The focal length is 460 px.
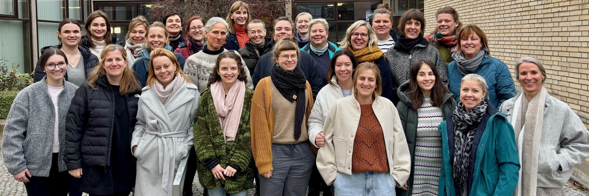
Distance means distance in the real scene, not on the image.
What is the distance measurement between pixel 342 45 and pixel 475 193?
2098 millimetres

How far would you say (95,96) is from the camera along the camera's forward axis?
407cm

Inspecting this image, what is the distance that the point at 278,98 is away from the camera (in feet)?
13.7

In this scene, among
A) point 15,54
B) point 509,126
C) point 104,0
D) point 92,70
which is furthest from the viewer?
point 104,0

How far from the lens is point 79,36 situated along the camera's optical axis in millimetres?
5172

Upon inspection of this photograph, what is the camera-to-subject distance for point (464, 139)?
12.3 feet

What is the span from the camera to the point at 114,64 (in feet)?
13.6

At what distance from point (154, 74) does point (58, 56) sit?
890 mm

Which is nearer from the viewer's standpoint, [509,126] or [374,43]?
[509,126]

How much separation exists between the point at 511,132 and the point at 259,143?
2.08m

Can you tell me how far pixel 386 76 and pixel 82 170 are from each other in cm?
301

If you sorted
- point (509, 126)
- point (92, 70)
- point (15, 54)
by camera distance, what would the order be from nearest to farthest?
1. point (509, 126)
2. point (92, 70)
3. point (15, 54)

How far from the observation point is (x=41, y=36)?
41.7 feet

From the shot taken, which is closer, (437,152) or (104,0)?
(437,152)

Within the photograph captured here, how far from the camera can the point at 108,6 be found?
1722cm

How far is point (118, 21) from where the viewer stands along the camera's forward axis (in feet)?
56.6

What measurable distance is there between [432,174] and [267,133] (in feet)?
4.93

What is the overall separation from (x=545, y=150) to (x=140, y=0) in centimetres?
1624

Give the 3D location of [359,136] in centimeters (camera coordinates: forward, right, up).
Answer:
(396, 56, -33)

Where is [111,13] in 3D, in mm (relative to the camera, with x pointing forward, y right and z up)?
(17203, -6828, 3166)

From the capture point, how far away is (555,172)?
3672 mm

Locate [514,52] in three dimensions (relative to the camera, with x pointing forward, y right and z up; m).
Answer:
(7.84, 3.74, 0.78)

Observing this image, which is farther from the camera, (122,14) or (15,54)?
(122,14)
